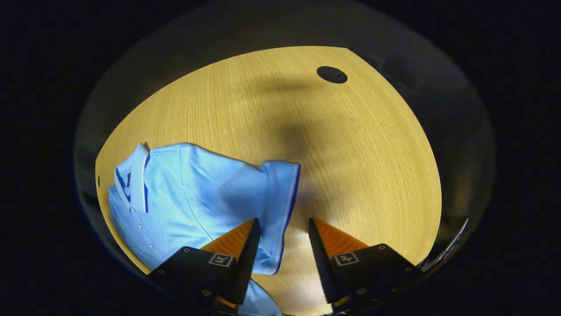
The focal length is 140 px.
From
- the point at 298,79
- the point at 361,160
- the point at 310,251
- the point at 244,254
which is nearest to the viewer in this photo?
the point at 244,254

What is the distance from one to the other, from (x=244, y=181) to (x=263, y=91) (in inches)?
5.40

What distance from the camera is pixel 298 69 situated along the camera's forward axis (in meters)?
0.183

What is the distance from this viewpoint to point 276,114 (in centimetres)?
16.5

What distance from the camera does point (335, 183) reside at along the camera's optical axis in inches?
5.78

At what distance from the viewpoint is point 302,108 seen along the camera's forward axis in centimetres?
16.7

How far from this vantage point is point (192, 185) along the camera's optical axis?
14.5 cm

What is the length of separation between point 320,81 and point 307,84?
2.3 centimetres

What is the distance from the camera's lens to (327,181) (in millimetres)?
148

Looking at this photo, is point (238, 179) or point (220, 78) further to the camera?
point (220, 78)

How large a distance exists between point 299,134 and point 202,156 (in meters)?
0.120

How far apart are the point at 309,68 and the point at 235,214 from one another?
10.50 inches

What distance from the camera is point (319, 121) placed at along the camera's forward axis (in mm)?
163

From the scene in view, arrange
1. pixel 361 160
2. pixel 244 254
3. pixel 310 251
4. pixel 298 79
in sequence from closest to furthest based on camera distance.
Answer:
pixel 244 254 → pixel 310 251 → pixel 361 160 → pixel 298 79

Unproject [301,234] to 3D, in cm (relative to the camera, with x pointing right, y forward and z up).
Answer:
(2.3, 13.6, -9.2)

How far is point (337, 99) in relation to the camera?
171mm

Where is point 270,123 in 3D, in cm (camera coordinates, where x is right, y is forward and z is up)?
(-1.3, 16.2, 5.1)

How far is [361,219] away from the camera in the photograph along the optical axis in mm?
137

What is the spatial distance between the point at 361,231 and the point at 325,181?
0.091 meters

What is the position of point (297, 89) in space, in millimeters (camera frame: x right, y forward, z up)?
(23, 174, 115)

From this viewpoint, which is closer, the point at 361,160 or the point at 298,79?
the point at 361,160

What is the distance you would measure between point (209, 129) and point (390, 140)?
0.252m
